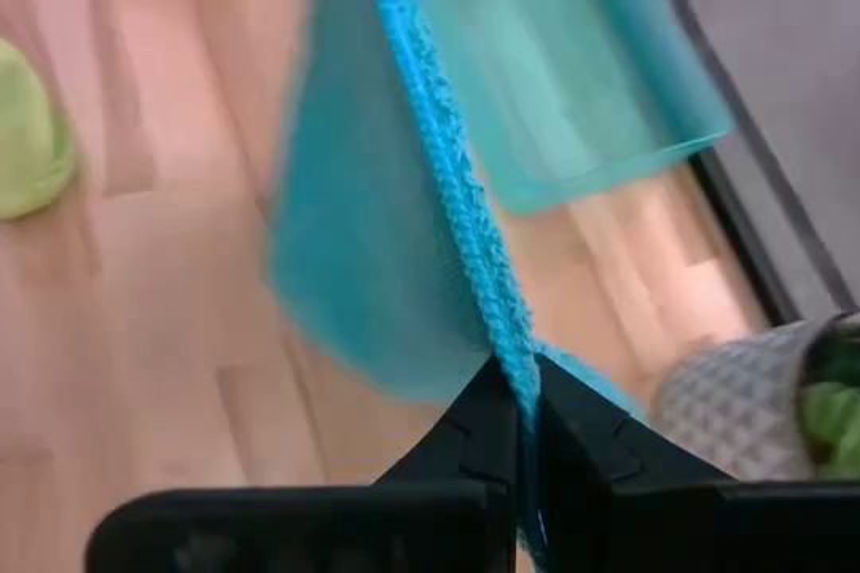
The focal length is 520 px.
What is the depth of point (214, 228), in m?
0.340
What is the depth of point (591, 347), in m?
0.383
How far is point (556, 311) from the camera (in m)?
0.385
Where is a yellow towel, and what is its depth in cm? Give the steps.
Location: (26, 150)
Opposite edges: (25, 59), (25, 214)
Apparent span = 214 − 59 = 155 px
Actual span ≈ 9.2 cm
Distance from the camera = focal length × actual span / apparent span = 520 × 9.2 / 155 = 30.9 cm
